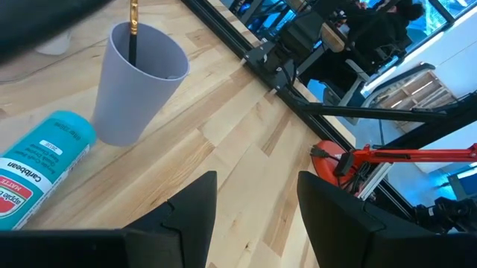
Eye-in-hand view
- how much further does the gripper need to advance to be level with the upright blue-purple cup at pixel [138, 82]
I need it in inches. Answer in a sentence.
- The remaining forward travel before the fingers are even with the upright blue-purple cup at pixel [138, 82] is 4.7 in.
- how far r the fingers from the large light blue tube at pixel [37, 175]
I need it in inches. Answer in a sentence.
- The gap from the gripper tips to the large light blue tube at pixel [37, 175] is around 7.5 in.
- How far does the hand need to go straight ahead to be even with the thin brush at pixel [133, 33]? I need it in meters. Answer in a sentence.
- Projected onto the approach axis, the distance from the fingertips to the thin brush at pixel [133, 33] comes to 0.160 m.
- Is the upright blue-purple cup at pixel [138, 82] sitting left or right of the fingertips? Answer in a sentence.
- To reach the upright blue-purple cup at pixel [138, 82], the hand has to go left.
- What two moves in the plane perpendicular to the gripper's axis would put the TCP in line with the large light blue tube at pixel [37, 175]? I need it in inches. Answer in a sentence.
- The in-plane displacement from the gripper axis to the large light blue tube at pixel [37, 175] amounts to 6.8 in left and 1.6 in down.
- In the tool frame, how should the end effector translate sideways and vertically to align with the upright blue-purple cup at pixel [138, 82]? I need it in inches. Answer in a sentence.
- To center the upright blue-purple cup at pixel [138, 82] on the tool axis, the gripper moves 4.0 in left and 1.1 in up.
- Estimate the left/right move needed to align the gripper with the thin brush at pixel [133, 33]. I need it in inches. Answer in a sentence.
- I need to move sideways to line up with the thin brush at pixel [133, 33], and the move is 4.5 in left.
